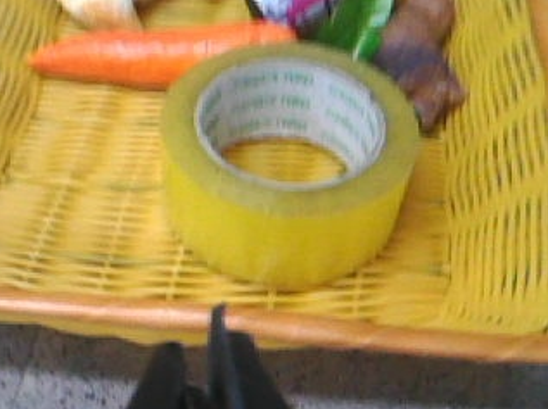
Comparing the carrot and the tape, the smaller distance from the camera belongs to the tape.
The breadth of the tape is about 4 in.
